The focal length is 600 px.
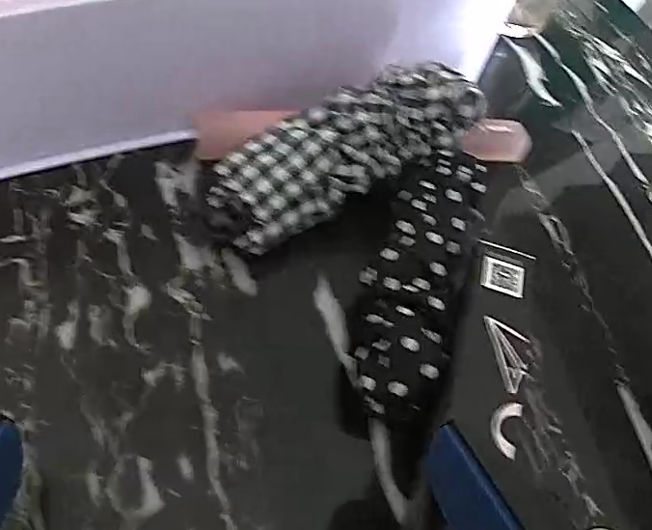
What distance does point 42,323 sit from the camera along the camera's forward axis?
142 millimetres

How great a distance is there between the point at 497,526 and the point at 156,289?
0.11m

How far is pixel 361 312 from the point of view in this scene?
0.17 metres

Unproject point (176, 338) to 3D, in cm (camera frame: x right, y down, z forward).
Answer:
(-3.9, 1.9, 15.1)

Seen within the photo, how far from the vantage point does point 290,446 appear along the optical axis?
142mm

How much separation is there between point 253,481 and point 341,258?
0.244 feet

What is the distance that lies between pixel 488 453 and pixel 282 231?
0.296 feet

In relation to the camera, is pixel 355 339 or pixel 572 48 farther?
pixel 572 48

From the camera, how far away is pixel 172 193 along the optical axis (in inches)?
7.04

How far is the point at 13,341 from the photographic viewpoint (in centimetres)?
13.6

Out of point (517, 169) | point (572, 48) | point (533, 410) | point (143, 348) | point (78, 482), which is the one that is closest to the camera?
point (78, 482)

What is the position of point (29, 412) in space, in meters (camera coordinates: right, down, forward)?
(-0.071, 0.037, 0.128)

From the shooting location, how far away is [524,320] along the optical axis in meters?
0.15

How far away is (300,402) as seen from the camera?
0.492 ft

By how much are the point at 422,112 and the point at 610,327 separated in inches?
4.02

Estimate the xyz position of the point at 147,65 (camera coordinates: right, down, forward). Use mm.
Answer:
(-51, -59, 162)

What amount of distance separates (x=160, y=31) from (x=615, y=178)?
8.26 inches

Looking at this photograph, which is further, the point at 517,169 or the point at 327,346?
the point at 517,169

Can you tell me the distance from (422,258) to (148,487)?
0.301 feet

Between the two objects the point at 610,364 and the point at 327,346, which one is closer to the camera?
the point at 327,346

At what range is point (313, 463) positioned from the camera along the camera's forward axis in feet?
0.46

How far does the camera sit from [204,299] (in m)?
0.16

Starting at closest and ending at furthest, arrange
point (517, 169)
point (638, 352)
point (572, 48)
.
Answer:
1. point (638, 352)
2. point (517, 169)
3. point (572, 48)
